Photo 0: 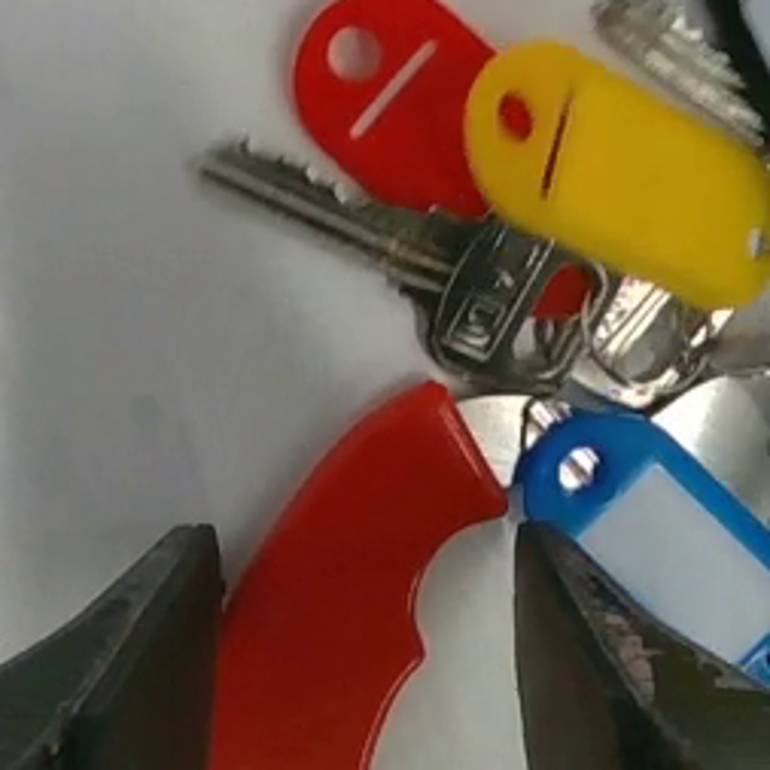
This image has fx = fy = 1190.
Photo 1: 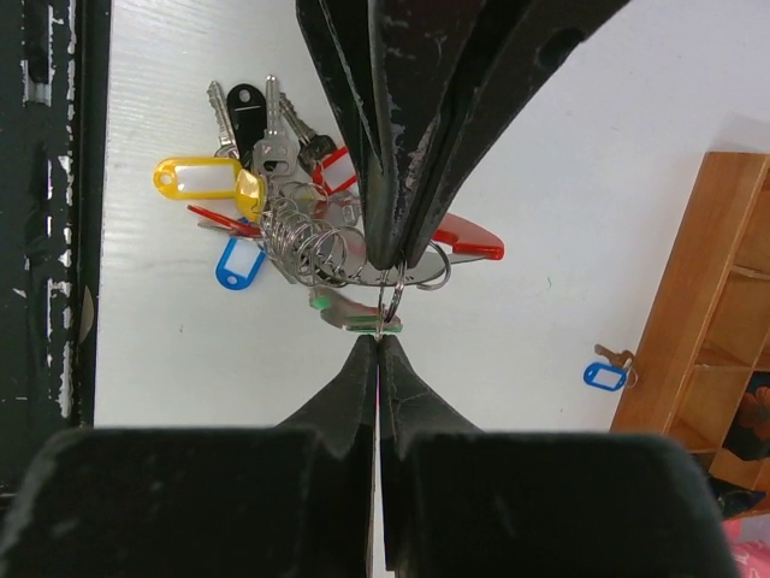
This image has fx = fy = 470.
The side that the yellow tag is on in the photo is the left.
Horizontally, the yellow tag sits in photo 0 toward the right.
